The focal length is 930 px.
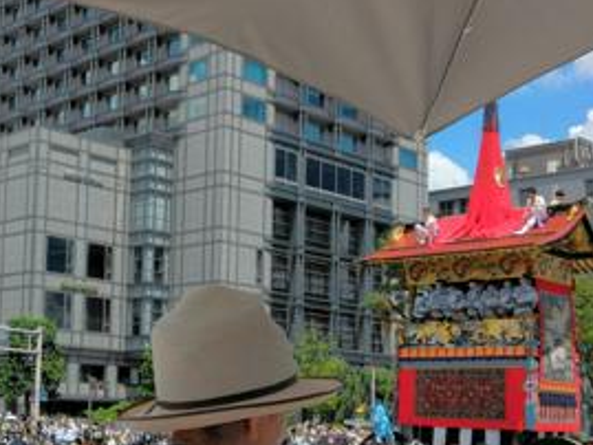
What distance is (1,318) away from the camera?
5988 centimetres

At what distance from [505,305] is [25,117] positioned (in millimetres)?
55738

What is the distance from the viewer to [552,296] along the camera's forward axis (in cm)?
2590

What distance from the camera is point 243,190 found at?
6363 cm

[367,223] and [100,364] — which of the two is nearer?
[100,364]

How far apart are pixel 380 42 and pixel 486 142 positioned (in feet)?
78.6

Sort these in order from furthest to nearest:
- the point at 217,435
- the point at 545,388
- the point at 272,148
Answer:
the point at 272,148
the point at 545,388
the point at 217,435

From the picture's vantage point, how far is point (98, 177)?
63222 millimetres

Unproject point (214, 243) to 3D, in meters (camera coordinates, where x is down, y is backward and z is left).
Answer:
(1.39, -61.82, 5.41)

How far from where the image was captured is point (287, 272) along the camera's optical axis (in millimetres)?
67465

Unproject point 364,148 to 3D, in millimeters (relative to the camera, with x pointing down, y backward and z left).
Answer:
(-5640, -75328, -5120)

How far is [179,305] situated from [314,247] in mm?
67435

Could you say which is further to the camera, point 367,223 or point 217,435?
point 367,223

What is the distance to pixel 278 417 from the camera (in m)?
2.01

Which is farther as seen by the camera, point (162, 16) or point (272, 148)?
point (272, 148)

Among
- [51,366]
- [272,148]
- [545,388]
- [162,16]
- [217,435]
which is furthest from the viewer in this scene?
[272,148]

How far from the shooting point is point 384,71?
4.30 meters

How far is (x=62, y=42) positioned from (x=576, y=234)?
53911 mm

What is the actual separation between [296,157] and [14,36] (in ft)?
83.9

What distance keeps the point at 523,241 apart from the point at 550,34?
21410mm

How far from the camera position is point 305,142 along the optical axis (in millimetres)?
69086

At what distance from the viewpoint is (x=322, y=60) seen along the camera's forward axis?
4.23 meters

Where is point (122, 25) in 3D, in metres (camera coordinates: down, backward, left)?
(-14.28, -68.14, 12.68)
